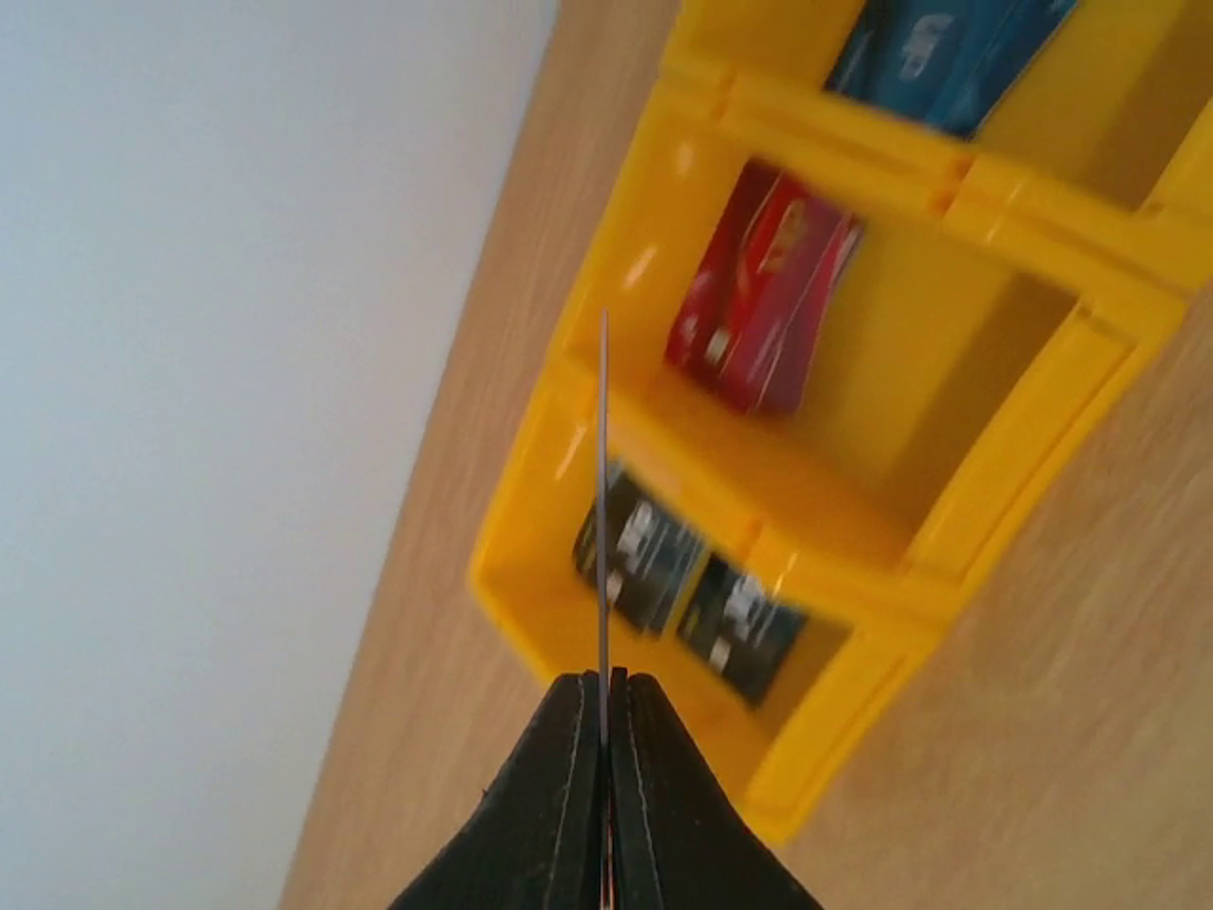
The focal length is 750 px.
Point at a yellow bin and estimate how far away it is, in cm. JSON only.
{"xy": [1030, 264], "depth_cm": 19.6}
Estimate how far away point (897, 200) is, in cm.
20.8
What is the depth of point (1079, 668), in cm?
24.6
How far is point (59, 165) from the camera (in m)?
0.324
